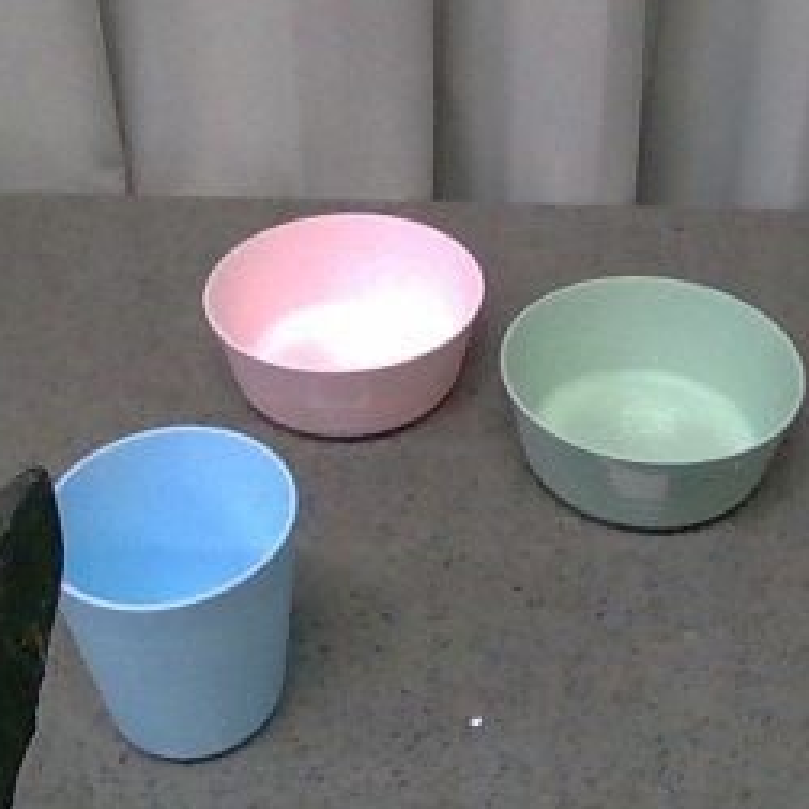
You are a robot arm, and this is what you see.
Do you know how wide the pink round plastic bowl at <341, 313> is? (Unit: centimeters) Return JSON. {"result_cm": 11.2}
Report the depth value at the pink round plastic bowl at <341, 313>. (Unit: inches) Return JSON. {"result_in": 23.7}
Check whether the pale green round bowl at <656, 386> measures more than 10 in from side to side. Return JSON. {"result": false}
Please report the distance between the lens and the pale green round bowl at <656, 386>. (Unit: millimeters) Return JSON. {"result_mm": 552}
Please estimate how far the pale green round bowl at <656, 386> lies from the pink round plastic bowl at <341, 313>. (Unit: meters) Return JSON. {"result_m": 0.152}
